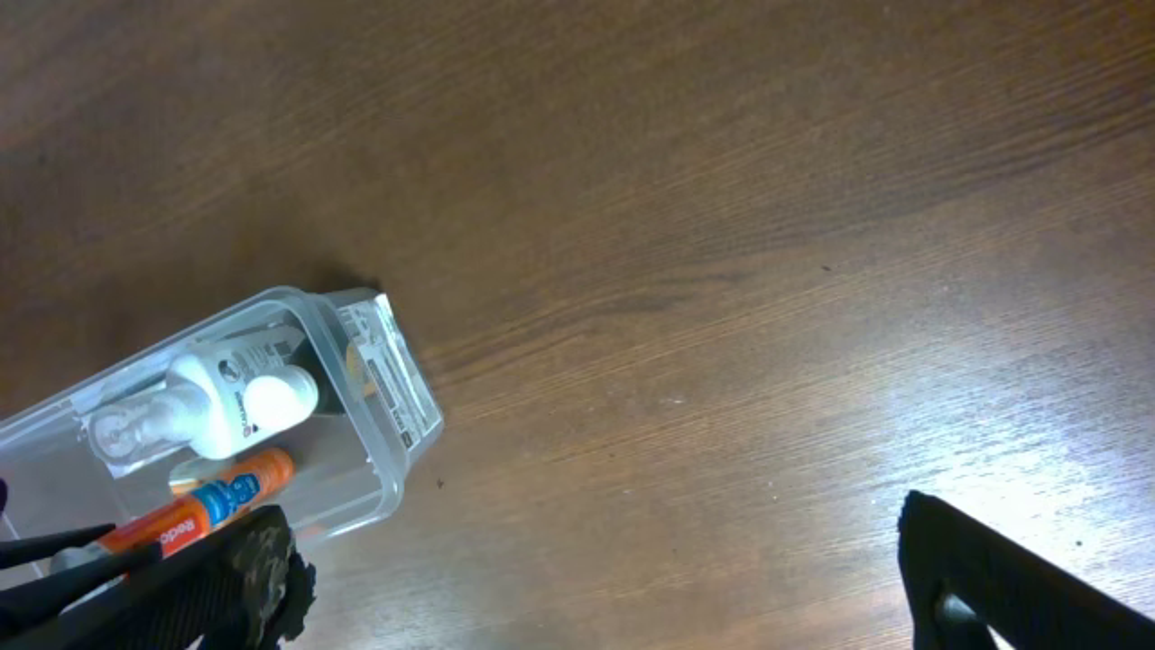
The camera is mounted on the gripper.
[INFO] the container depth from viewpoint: 47.1 centimetres
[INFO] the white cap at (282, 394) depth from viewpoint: 28.6 centimetres
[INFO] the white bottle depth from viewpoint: 30.1 centimetres
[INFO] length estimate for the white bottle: 11.2 centimetres
